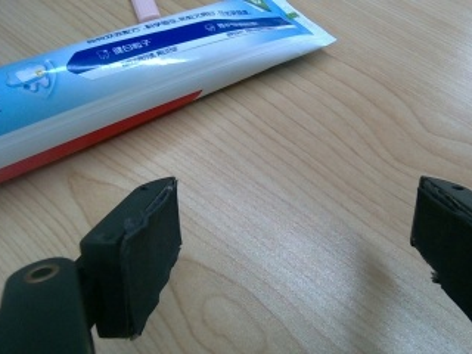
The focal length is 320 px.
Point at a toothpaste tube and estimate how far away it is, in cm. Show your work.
Pixel: (46, 105)
Edges: (110, 32), (145, 120)
Size in the image = √((145 - 110)² + (120 - 32)²) = 95 px
Real size ≈ 3.7 cm
Distance from the camera = focal length · real size / size in the image = 320 · 3.7 / 95 = 12.5 cm
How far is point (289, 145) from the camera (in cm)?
14.4
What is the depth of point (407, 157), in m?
0.144
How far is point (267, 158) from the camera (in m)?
0.140
